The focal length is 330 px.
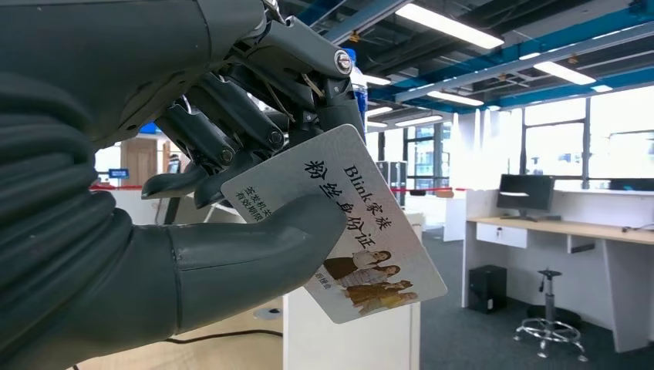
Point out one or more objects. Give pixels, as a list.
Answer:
- ID card (346, 223)

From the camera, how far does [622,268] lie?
1.985m

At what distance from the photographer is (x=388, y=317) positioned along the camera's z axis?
1.445 feet

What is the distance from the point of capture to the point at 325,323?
396 mm

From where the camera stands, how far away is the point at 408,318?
456 millimetres
